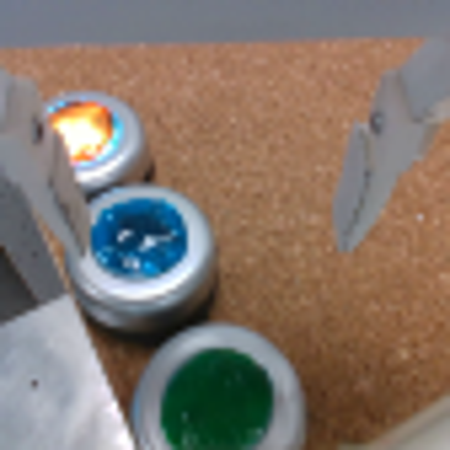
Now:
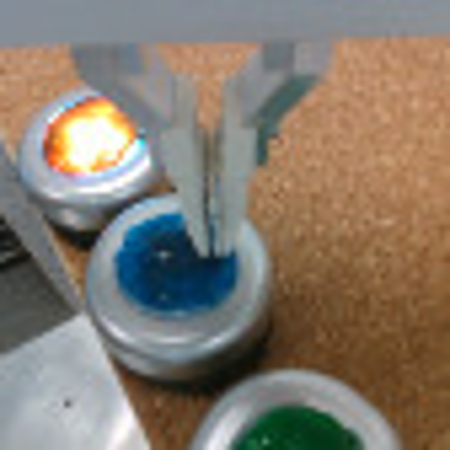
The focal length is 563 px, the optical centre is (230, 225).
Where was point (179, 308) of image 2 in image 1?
[138, 273]
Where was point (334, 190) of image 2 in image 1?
[274, 191]
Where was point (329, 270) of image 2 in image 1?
[264, 255]
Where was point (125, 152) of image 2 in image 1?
[103, 147]
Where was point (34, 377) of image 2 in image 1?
[2, 356]
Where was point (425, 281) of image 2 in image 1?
[338, 267]
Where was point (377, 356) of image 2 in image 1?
[294, 322]
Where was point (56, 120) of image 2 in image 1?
[46, 119]
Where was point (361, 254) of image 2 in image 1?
[290, 244]
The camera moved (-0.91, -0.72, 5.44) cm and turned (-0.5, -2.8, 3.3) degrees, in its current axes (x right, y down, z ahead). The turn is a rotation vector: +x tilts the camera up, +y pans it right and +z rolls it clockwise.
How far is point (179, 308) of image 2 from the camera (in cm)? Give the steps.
In image 1: (138, 273)
Lens distortion: small
With the camera's turn undone = (138, 273) rotated by (0.5, 2.8, -3.3) degrees = (169, 272)
Parallax in y = 272 - 308 = -36 px
Pixels from centre = 272 - 225 = 47 px
Depth = (focal length * move down - pixels from centre * move ahead) / parallax = (563 * (-0.72) - 47 * 5.44) / (-36) = (-405.36 - 255.68) / (-36) = -661.04 / (-36) = 18.4 cm
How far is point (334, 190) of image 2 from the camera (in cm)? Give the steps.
In image 1: (274, 191)
Lens distortion: small
With the camera's turn undone = (274, 191) rotated by (0.5, 2.8, -3.3) degrees = (300, 183)
Parallax in x = 300 - 334 = -34 px
Pixels from centre = 300 - 230 = 70 px
Depth = (focal length * move right - pixels from centre * move ahead) / parallax = (563 * (-0.91) - 70 * 5.44) / (-34) = (-512.33 - 380.8) / (-34) = -893.13 / (-34) = 26.3 cm
